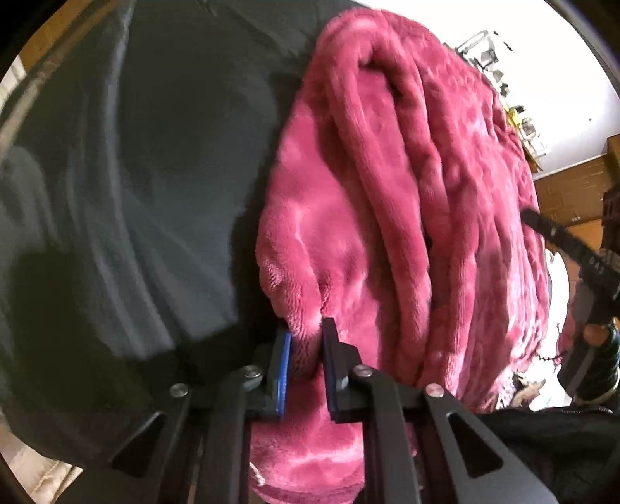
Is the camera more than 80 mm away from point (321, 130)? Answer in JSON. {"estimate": true}
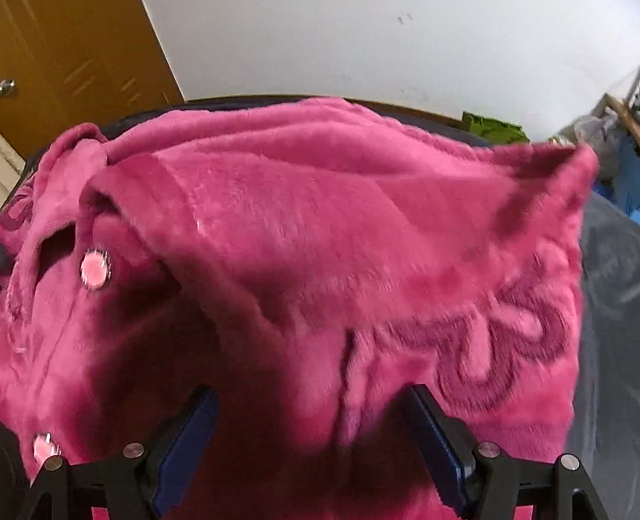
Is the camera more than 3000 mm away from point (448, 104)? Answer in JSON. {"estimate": false}
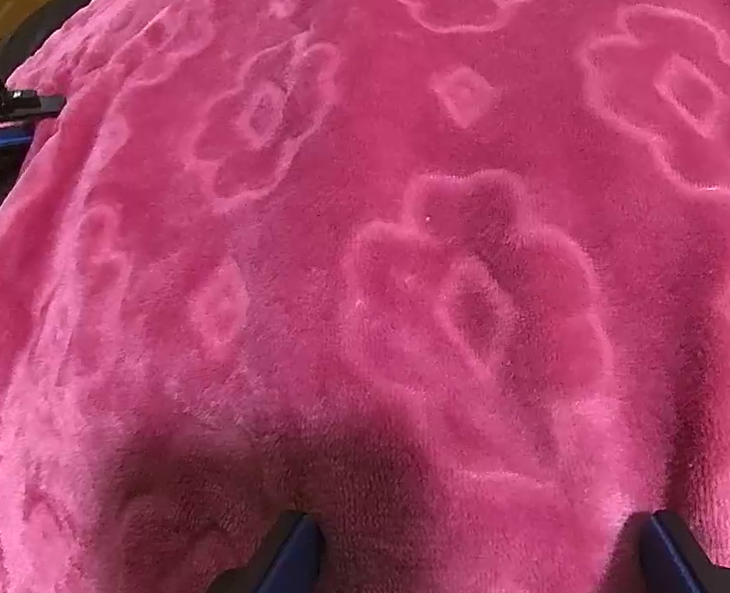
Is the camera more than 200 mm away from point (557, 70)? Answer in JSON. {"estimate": false}
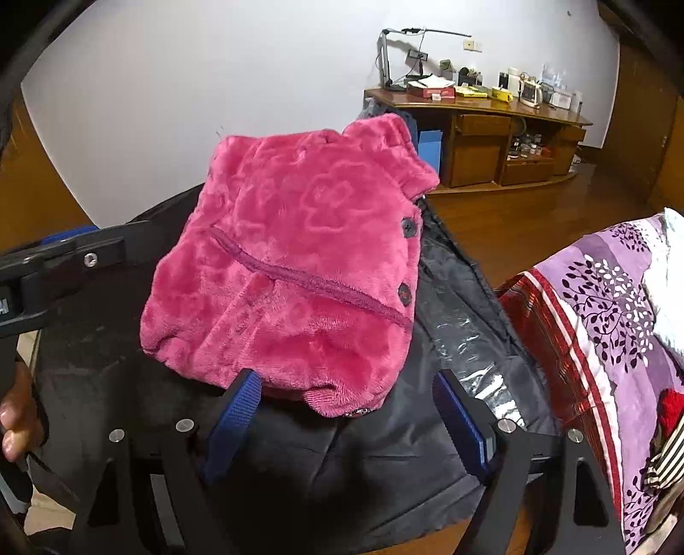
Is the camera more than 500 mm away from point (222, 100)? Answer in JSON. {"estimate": true}
